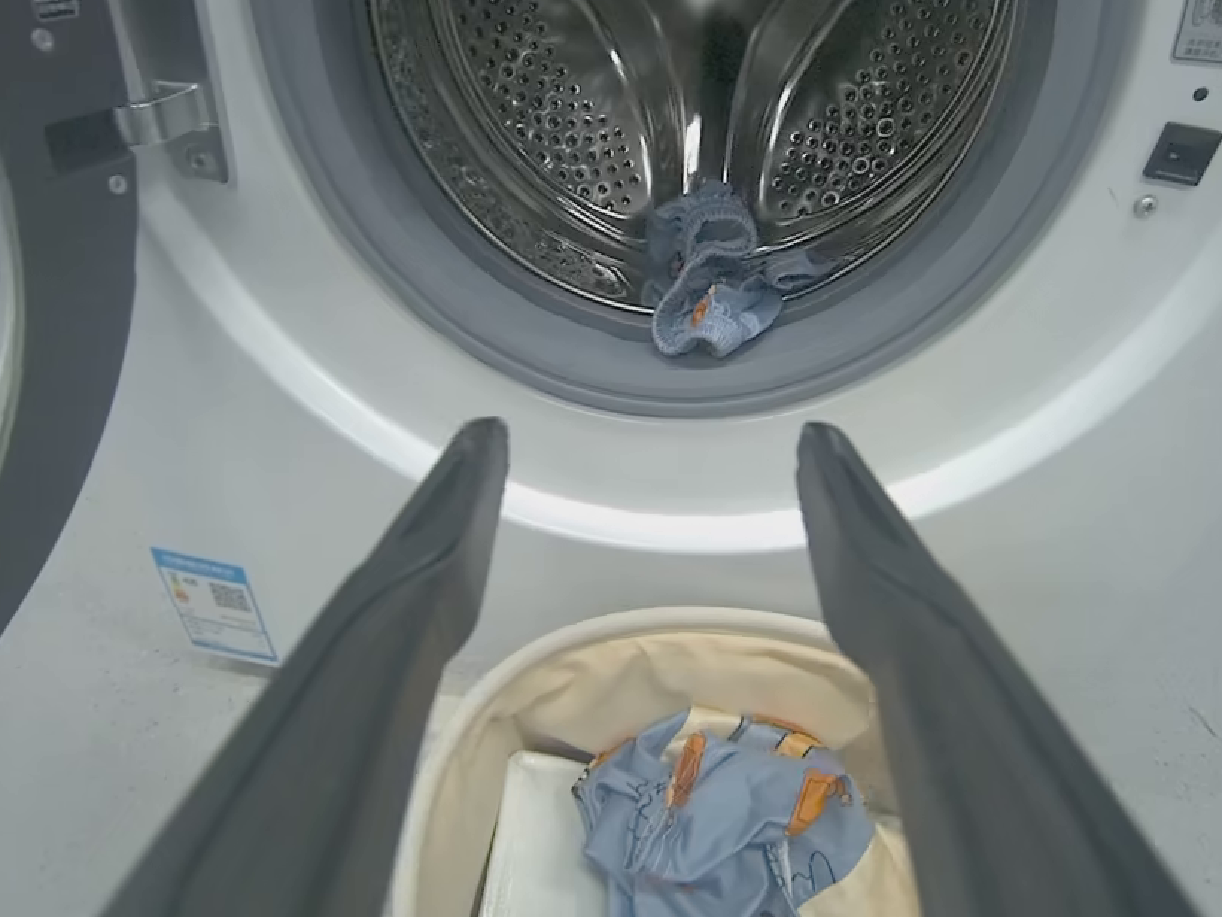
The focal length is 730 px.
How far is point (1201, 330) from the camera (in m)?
0.317
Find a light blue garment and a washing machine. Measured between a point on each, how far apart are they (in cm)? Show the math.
Light blue garment: pixel (701, 859), depth ≈ 36.0 cm
Washing machine: pixel (218, 124), depth ≈ 33.3 cm
Difference across the image ≈ 42.4 cm
Depth difference = 36.0 - 33.3 = 2.7 cm
Distance = √(difference across the image² + depth difference²) = √(42.4² + 2.7²) = 42.5 cm
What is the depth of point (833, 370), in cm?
37.2
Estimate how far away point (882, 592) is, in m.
0.079
